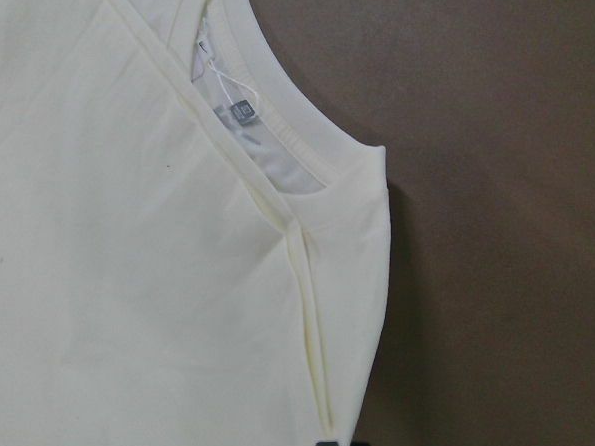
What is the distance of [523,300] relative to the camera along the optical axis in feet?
0.691

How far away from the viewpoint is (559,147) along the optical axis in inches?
8.31

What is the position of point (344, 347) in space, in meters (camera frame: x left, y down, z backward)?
(-0.019, 0.051, -0.189)

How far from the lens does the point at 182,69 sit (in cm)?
29.4

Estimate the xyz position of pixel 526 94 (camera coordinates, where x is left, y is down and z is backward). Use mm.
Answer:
(-109, -61, -219)

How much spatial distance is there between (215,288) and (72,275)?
114mm

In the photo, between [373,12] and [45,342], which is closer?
[373,12]

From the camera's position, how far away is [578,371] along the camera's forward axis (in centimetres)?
20.0

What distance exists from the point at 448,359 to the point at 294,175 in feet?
0.406

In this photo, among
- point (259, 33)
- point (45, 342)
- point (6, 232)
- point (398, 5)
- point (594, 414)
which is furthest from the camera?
point (6, 232)

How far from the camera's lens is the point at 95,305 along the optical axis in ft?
1.005

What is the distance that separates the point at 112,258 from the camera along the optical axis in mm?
305

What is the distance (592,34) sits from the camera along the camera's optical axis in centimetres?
21.0

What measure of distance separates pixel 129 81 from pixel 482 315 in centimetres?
26.1

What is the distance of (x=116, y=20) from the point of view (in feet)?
1.056

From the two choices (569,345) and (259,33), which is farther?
(259,33)

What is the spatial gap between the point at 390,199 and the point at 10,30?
338 millimetres

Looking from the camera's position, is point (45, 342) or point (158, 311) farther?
point (45, 342)

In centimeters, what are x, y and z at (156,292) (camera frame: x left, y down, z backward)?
(8.7, 4.3, -28.9)

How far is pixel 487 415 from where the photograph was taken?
0.212 m

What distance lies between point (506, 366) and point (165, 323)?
0.626 feet

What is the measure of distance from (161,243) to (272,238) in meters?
0.078

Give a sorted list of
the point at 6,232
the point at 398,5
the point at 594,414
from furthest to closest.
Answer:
the point at 6,232
the point at 398,5
the point at 594,414
